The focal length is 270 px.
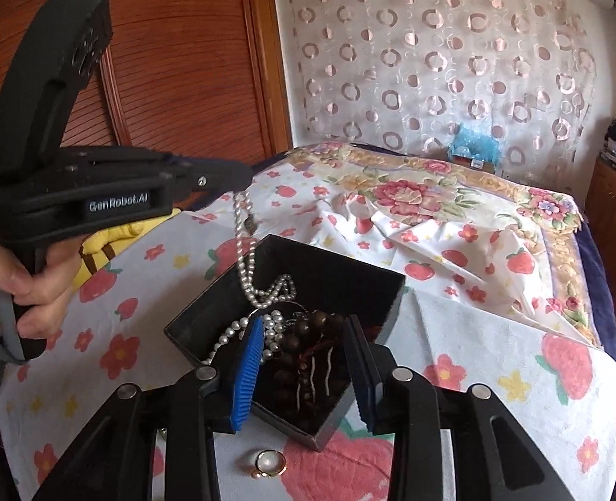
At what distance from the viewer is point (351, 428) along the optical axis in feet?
0.50

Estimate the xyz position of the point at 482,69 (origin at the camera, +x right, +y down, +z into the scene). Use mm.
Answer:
(1134, -1181, 1165)

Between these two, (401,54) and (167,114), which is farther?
(401,54)

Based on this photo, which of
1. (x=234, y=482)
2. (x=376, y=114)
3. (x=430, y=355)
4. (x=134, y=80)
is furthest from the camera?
(x=376, y=114)

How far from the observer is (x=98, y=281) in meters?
0.31

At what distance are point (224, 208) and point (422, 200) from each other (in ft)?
2.29

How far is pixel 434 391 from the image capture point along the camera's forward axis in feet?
0.21

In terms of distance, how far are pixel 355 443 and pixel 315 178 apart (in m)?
1.02

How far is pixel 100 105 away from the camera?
22.45 inches

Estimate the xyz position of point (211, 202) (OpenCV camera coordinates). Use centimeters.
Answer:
(-33.7, -16.8, 88.5)

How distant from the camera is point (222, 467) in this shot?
13.3cm

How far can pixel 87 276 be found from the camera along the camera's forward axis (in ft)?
1.51

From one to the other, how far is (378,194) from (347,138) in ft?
4.13

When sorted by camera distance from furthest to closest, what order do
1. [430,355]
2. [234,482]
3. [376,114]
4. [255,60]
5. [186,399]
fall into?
[376,114] → [255,60] → [430,355] → [234,482] → [186,399]

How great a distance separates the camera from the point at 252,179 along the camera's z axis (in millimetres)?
168

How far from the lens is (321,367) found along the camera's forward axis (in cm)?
17.6

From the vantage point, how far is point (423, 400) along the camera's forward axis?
6.2 cm

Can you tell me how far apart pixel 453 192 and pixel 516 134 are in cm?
104.4

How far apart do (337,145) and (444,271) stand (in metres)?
0.97

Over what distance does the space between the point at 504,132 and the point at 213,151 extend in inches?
70.65

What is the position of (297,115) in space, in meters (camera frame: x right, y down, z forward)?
(-0.084, -1.160, 2.108)

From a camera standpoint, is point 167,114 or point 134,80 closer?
point 134,80

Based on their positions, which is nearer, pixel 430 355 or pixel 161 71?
pixel 430 355
